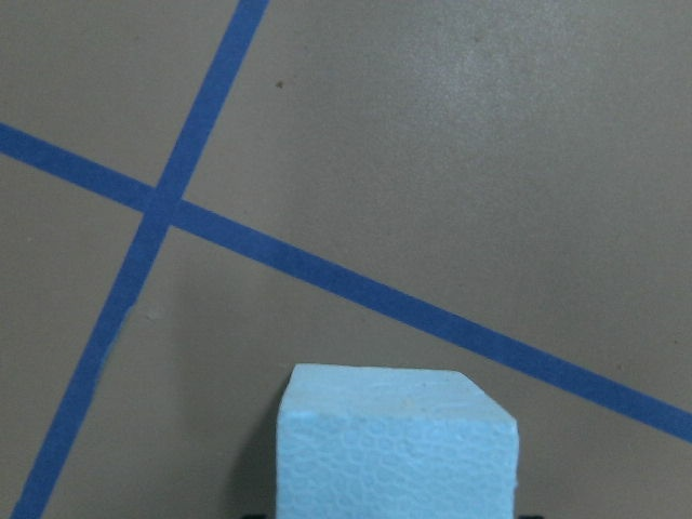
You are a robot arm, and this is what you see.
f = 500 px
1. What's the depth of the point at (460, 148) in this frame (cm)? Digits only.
17.9
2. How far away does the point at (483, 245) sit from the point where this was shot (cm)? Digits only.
17.9
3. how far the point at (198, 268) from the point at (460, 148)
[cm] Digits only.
10.2
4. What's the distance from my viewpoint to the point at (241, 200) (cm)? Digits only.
17.7
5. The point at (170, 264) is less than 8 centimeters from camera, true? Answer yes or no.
no
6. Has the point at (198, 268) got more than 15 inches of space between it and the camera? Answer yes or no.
no
